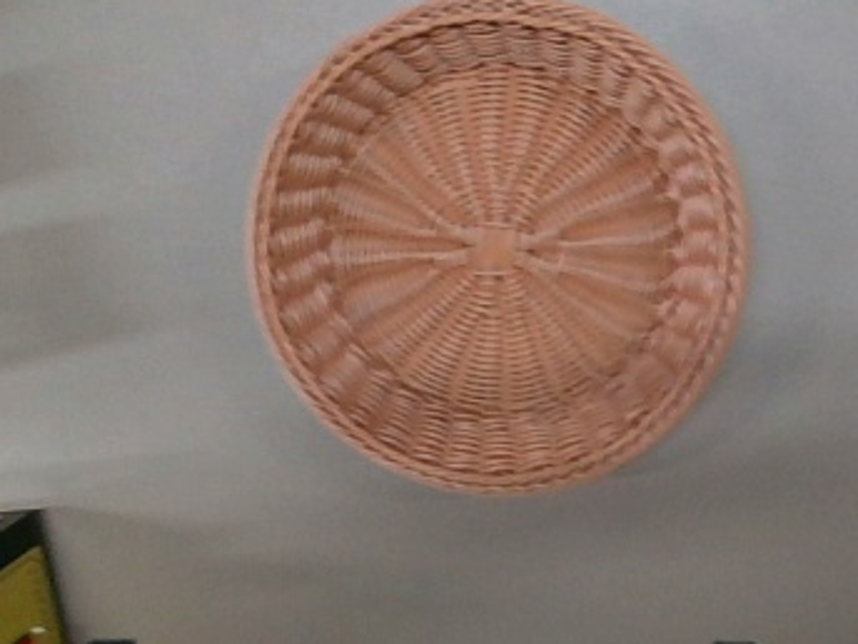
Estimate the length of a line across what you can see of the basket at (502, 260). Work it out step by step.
Real size ≈ 28.7 cm
Edges: (253, 243), (744, 243)
Size in the image = 744 - 253 = 491 px
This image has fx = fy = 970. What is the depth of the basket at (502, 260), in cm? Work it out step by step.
Distance from the camera = focal length × real size / size in the image = 970 × 28.7 / 491 = 56.7 cm
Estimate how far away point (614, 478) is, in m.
0.638
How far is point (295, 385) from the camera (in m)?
0.587
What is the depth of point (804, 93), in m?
0.583
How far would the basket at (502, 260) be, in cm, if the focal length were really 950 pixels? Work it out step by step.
Distance from the camera = focal length × real size / size in the image = 950 × 28.7 / 491 = 55.5 cm
